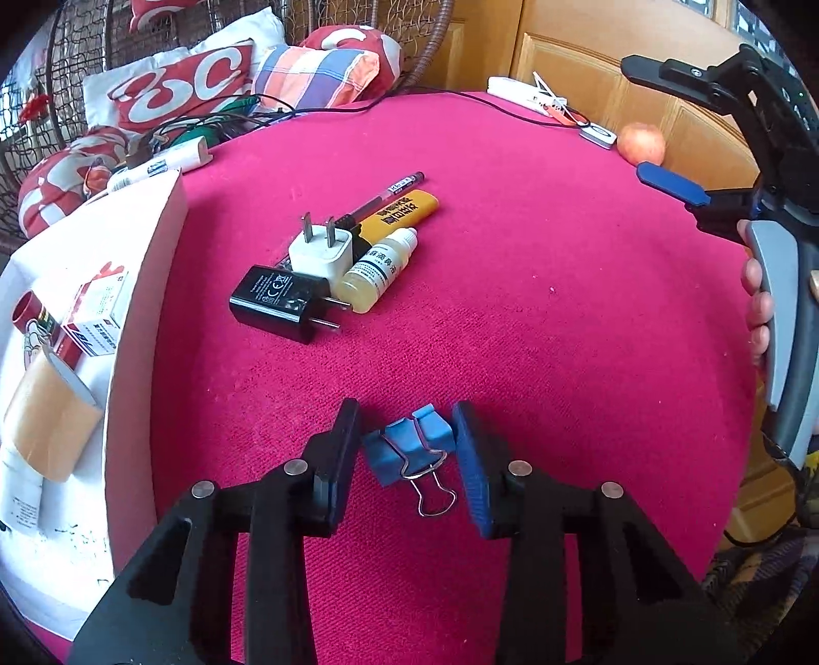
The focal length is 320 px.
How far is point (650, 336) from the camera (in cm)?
16.0
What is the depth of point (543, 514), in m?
0.060
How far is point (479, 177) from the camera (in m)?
0.248
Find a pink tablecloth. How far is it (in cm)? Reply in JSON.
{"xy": [538, 333], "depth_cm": 15.5}
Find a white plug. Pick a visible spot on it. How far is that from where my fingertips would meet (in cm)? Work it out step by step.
Where the fingertips would meet: pixel (404, 417), depth ≈ 13.1 cm
White plug: pixel (322, 251), depth ≈ 14.1 cm
Ahead = object depth - fingertip depth = 14.1 - 13.1 = 1.0 cm
Right of the fingertips ≈ -3.9 cm
Down from the fingertips ≈ -7.4 cm
Straight-line distance = sqrt(ahead^2 + right^2 + down^2) = sqrt(1.0^2 + (-3.9)^2 + (-7.4)^2) = 8.4 cm
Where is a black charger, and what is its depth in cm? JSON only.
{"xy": [279, 302], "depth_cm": 13.2}
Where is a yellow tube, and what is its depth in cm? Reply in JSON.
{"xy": [402, 212], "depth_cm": 18.6}
